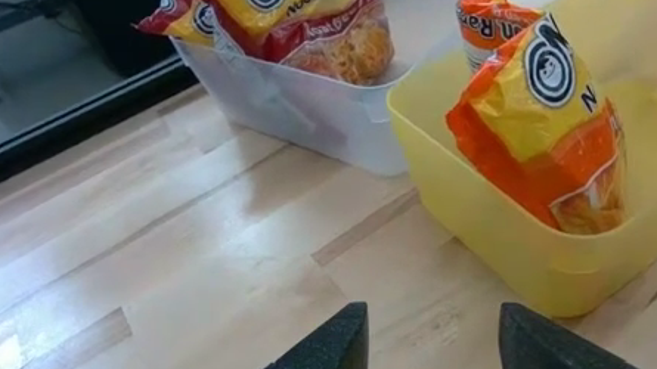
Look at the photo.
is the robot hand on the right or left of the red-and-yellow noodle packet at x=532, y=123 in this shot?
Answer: left
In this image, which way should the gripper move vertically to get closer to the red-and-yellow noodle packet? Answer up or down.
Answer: up
